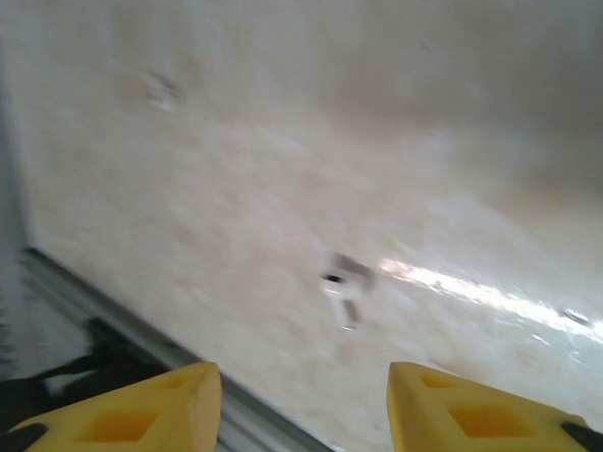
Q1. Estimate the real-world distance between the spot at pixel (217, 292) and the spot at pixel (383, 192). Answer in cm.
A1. Approximately 14.9 cm.

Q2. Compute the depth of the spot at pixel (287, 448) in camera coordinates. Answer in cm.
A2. Approximately 26.7 cm.

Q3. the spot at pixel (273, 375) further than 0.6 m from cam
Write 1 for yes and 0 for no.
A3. 0

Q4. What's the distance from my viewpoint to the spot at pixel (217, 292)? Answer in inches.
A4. Approximately 10.9 in.

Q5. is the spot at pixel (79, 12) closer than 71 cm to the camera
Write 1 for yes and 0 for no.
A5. 1

